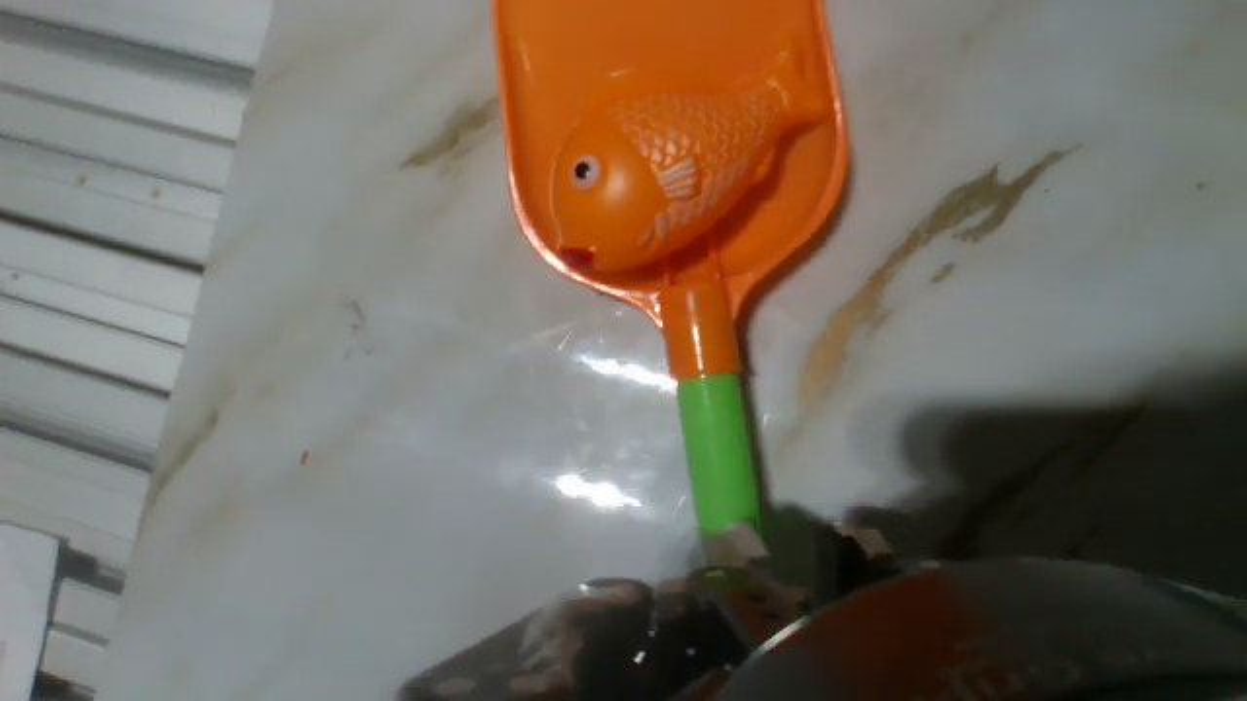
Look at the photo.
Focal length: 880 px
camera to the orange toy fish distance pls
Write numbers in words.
Two hundred forty-five millimetres.

